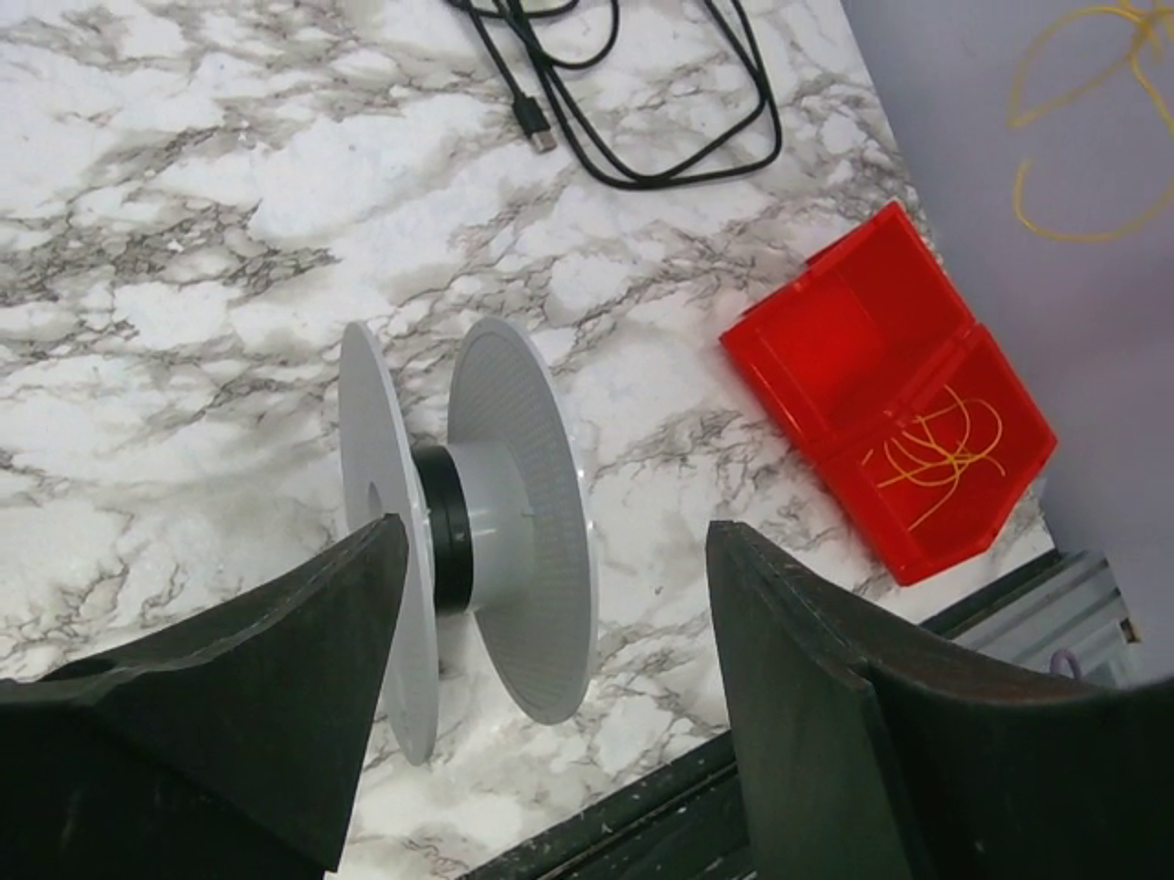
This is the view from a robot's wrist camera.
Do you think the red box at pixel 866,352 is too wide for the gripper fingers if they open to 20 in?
No
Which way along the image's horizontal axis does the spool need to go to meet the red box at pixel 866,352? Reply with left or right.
Right
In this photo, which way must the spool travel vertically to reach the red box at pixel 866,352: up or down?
Up
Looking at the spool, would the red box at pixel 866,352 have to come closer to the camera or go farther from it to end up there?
Closer
